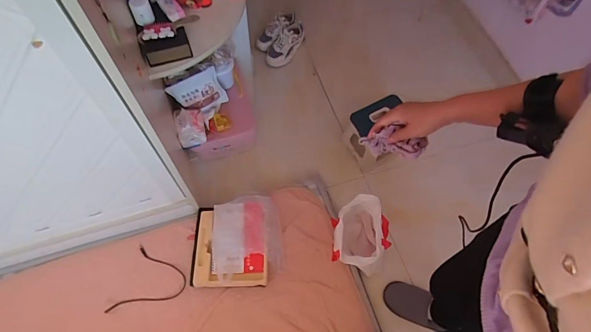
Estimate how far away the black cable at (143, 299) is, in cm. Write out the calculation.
Opposite edges: (142, 244), (105, 313)
Actual span ≈ 26.3 cm
Span in the image = √((142 - 105)² + (313 - 244)²) = 78 px
Focal length ≈ 360 px
Distance from the camera = focal length × actual span / span in the image = 360 × 26.3 / 78 = 121.4 cm
